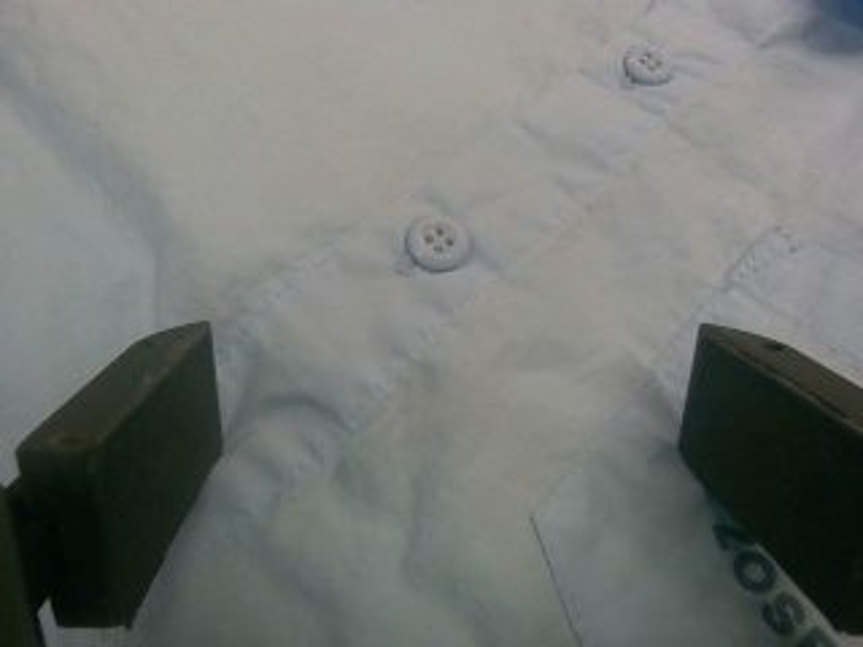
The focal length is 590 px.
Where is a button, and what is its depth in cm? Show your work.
Location: (435, 235)
Edges: (408, 243), (467, 243)
Apparent size = 467 - 408 = 59 px
True size ≈ 1.2 cm
Depth = focal length * true size / apparent size = 590 * 1.2 / 59 = 12.0 cm
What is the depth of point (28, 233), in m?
0.119
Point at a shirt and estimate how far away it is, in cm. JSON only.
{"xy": [122, 168], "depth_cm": 12.7}
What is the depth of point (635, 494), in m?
0.093
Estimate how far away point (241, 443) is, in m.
0.096
